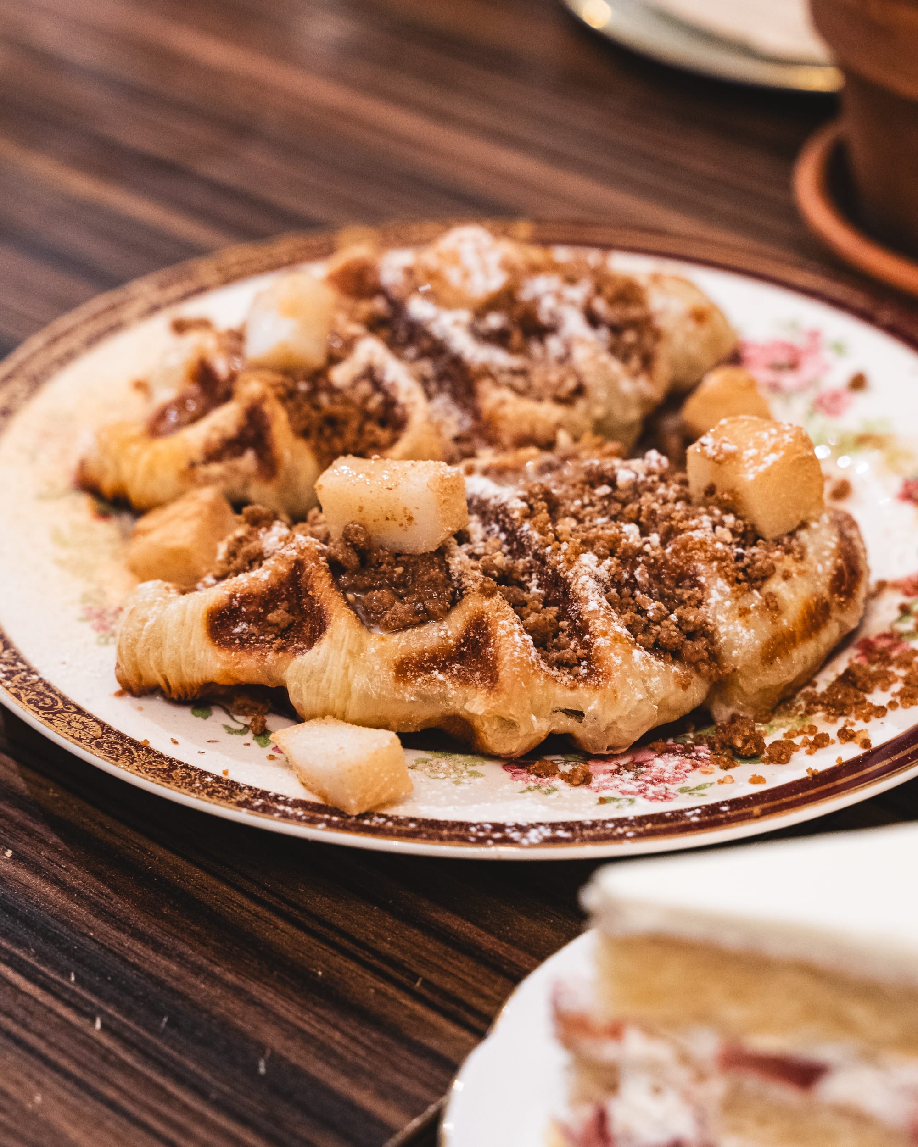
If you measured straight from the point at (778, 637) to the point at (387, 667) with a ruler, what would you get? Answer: 7.6 cm.
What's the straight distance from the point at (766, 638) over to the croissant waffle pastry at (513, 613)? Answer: 5.0 cm.
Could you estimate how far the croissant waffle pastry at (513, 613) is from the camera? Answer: 33.8 cm.
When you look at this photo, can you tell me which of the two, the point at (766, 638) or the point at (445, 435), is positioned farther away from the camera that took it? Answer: The point at (445, 435).
